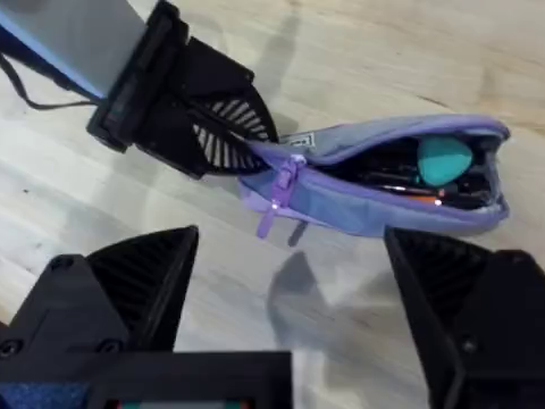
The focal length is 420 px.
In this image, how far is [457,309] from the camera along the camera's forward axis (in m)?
0.122

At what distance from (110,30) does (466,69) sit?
0.993ft

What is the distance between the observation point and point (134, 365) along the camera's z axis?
103 mm

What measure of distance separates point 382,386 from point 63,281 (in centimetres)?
29.6

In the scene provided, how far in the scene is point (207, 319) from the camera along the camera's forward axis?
0.399m

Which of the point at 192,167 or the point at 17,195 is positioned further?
the point at 17,195

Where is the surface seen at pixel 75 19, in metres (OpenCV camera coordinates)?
(-0.106, -0.099, 0.225)

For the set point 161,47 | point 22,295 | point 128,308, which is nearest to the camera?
point 128,308

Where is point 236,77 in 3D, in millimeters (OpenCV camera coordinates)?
(-25, -91, 296)

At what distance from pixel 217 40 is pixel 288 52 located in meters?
0.082

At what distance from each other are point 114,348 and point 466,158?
11.80 inches

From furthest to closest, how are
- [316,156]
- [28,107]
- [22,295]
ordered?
[28,107] > [22,295] > [316,156]

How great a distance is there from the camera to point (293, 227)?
392 millimetres

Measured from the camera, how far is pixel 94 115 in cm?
26.3

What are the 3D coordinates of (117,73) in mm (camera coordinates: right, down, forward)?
(-97, -82, 262)

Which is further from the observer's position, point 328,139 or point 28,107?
point 28,107

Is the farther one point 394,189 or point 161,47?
point 394,189

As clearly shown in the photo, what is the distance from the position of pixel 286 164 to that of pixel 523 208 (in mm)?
208

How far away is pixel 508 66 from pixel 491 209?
0.165 meters

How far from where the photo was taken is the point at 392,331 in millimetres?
355

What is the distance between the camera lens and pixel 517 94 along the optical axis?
0.360m

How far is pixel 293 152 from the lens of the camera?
0.305 metres

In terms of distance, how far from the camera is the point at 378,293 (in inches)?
14.30
